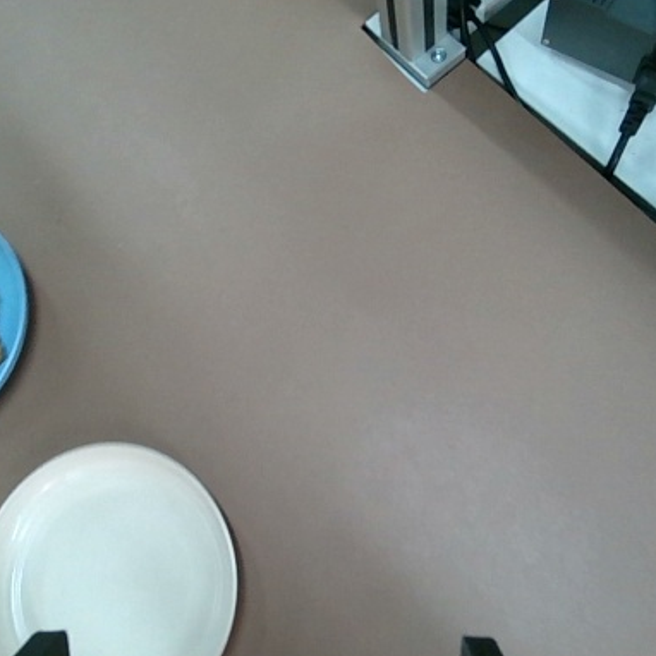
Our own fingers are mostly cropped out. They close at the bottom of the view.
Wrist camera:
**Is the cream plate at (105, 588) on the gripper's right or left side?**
From what I can see, left.

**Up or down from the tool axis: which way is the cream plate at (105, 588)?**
You'd move down.

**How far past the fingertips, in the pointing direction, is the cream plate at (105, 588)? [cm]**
About 30.7 cm along the axis.

